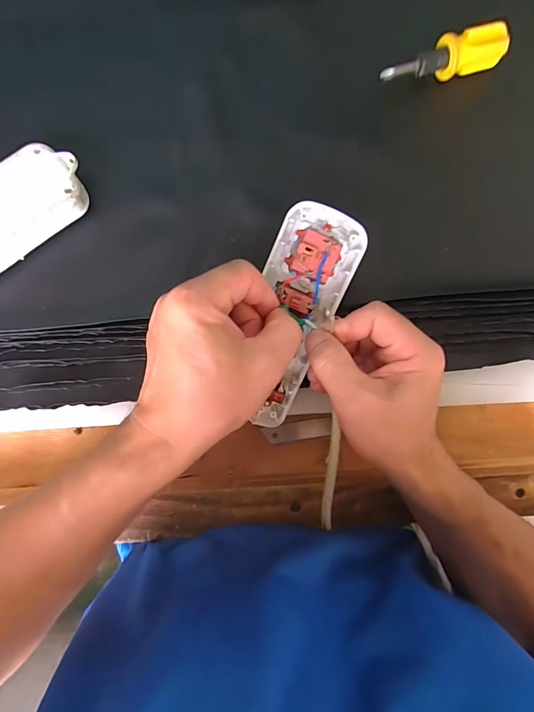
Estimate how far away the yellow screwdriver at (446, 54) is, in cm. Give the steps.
Opposite edges: (379, 75), (510, 41)
Actual size across the view ~ 10.0 cm
Size in pixels = sqrt((510 - 379)**2 + (75 - 41)**2) = 135 px
Focal length ~ 380 px
Depth = focal length * actual size / size in pixels = 380 * 10.0 / 135 = 28.1 cm
